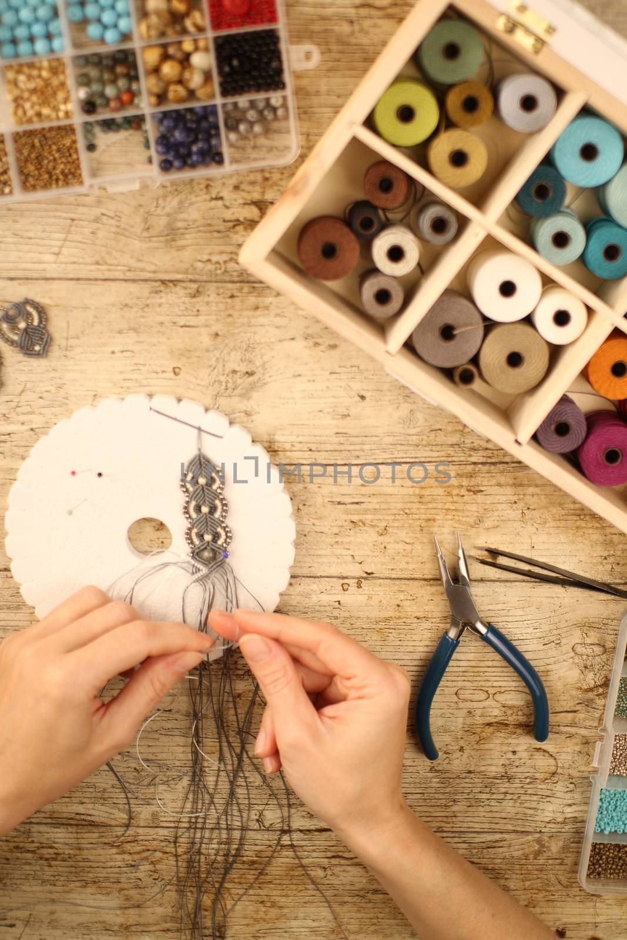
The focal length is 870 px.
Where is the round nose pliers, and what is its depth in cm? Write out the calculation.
Location: (451, 643)
Edges: (434, 536), (536, 739)
Size in pixels = sqrt((536 - 434)^2 + (739 - 536)^2) = 227 px
True size: about 12.4 cm
Distance = focal length * true size / size in pixels = 870 * 12.4 / 227 = 47.5 cm
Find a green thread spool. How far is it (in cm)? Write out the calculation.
Location: (406, 113)
Edges: (387, 141), (426, 86)
Size in pixels = sqrt((426 - 387)^2 + (141 - 86)^2) = 67 px
True size: about 3.1 cm
Distance = focal length * true size / size in pixels = 870 * 3.1 / 67 = 40.3 cm
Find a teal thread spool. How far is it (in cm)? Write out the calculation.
Location: (451, 51)
Edges: (424, 73), (478, 31)
Size in pixels = sqrt((478 - 424)^2 + (73 - 31)^2) = 68 px
True size: about 3.1 cm
Distance = focal length * true size / size in pixels = 870 * 3.1 / 68 = 39.7 cm
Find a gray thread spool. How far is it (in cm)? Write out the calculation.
Location: (448, 332)
Edges: (431, 365), (467, 298)
Size in pixels = sqrt((467 - 431)^2 + (365 - 298)^2) = 76 px
True size: about 3.8 cm
Distance = focal length * true size / size in pixels = 870 * 3.8 / 76 = 43.5 cm
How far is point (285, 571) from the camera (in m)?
0.473
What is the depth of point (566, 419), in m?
0.440
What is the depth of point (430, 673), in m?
0.479
